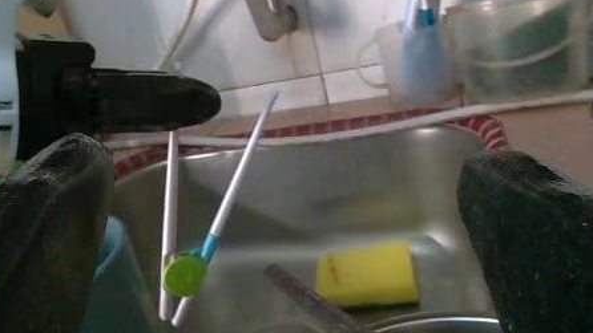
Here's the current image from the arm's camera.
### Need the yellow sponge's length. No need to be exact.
~94 mm

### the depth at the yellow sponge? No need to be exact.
~525 mm

